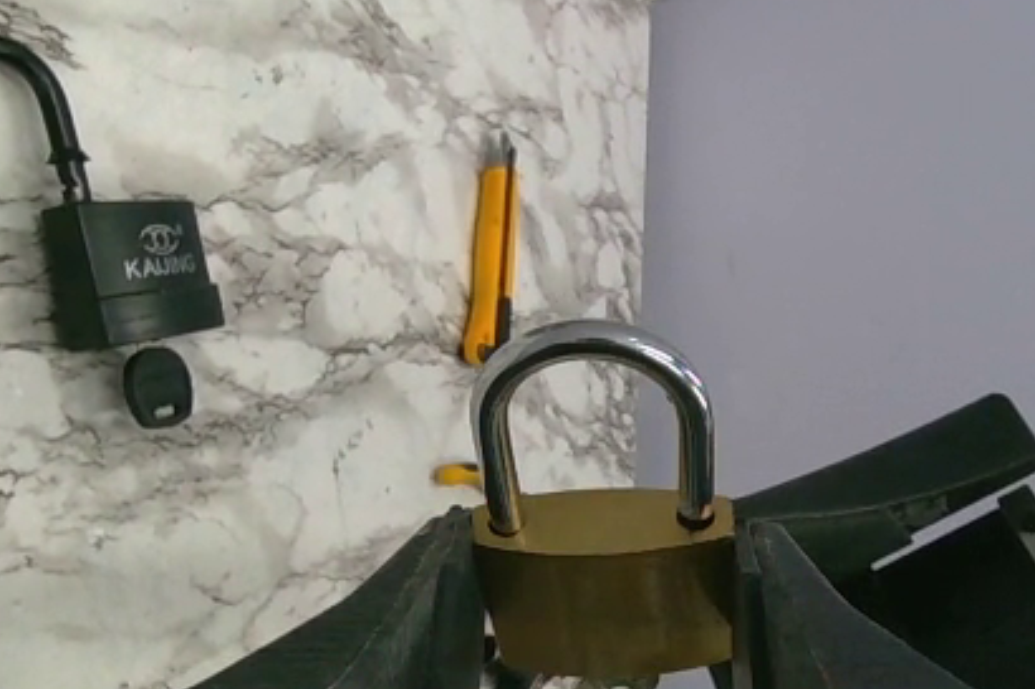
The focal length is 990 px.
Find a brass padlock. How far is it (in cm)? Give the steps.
Pixel: (609, 581)
Edge pixels: (603, 321), (603, 677)
Apparent span = 677 − 321 = 356 px
Physical span ≈ 4.8 cm
Distance from the camera = focal length × physical span / apparent span = 990 × 4.8 / 356 = 13.3 cm
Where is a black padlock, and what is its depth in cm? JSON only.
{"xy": [127, 266], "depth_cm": 32.6}
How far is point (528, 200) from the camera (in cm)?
66.2
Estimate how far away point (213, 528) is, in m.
0.395
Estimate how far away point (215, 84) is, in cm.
39.7
